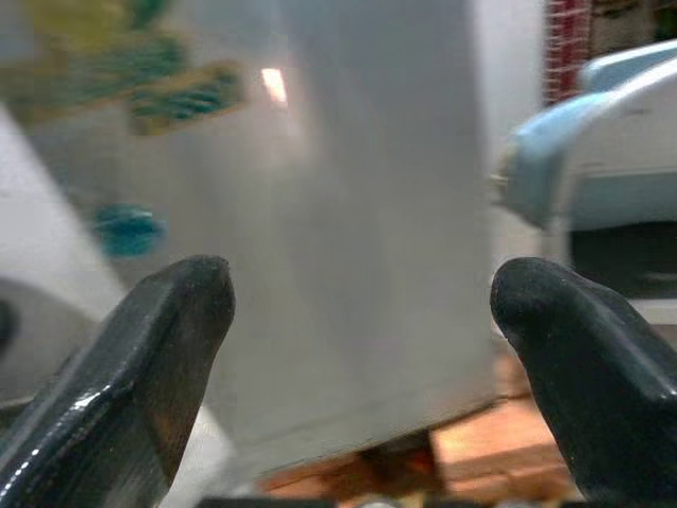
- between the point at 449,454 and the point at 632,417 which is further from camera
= point at 449,454
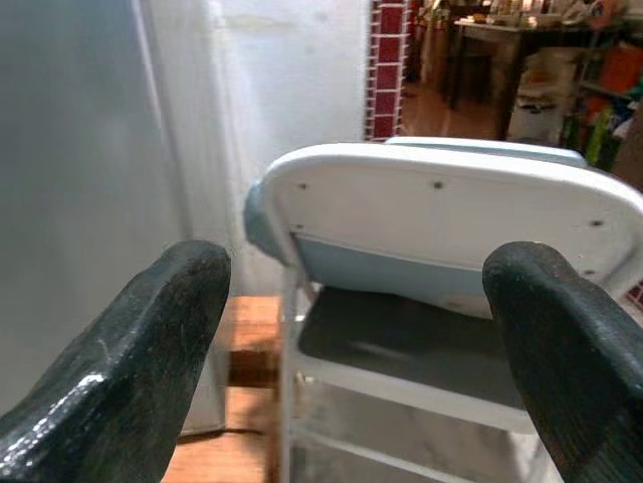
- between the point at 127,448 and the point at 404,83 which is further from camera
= point at 404,83
